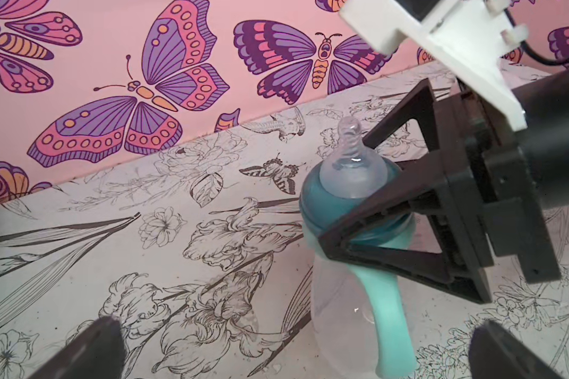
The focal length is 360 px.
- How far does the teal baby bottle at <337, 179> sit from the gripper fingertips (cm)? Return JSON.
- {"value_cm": 11.3}
